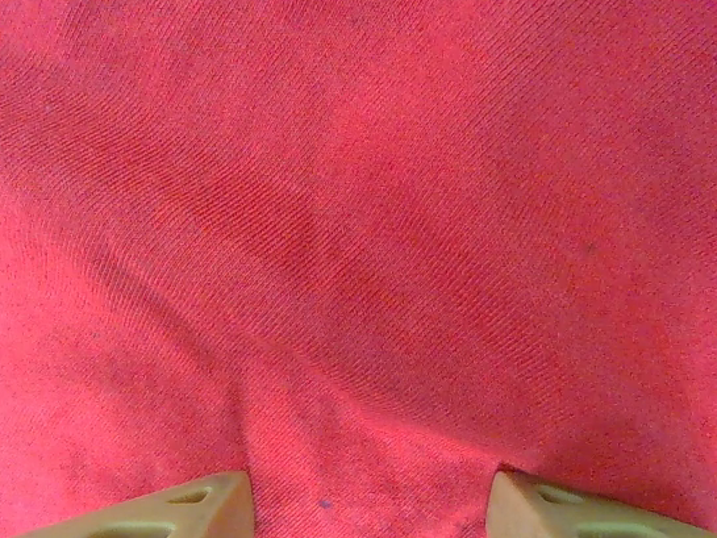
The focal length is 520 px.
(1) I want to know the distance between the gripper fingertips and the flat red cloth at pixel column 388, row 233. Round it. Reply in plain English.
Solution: The straight-line distance between the gripper tips and the flat red cloth at pixel column 388, row 233 is 5 centimeters.
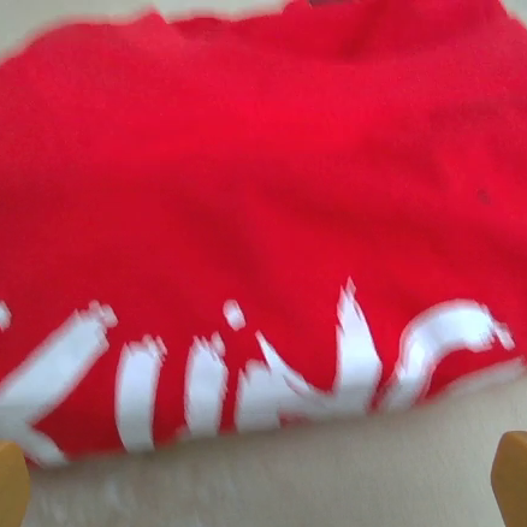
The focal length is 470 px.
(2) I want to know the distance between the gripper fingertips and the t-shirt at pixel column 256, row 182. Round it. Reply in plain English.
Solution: The straight-line distance between the gripper tips and the t-shirt at pixel column 256, row 182 is 8 centimeters.
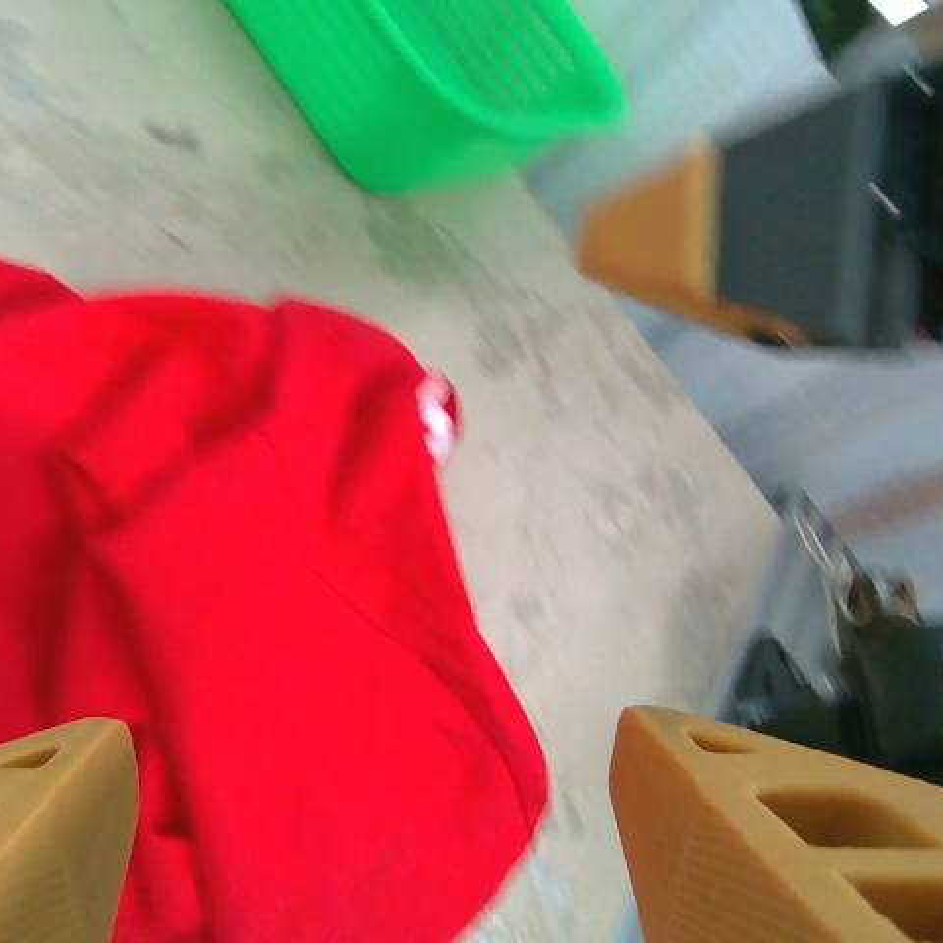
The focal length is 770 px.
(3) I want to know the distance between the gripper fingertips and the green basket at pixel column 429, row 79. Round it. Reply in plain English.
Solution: The straight-line distance between the gripper tips and the green basket at pixel column 429, row 79 is 38 centimeters.
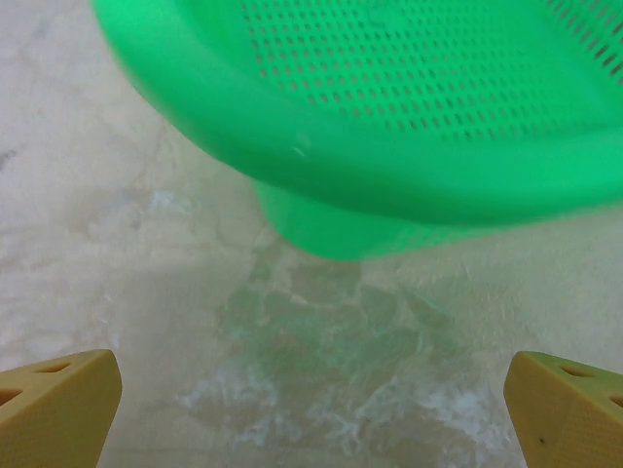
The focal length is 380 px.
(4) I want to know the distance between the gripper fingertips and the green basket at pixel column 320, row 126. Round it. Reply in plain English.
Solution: The straight-line distance between the gripper tips and the green basket at pixel column 320, row 126 is 6 centimeters.
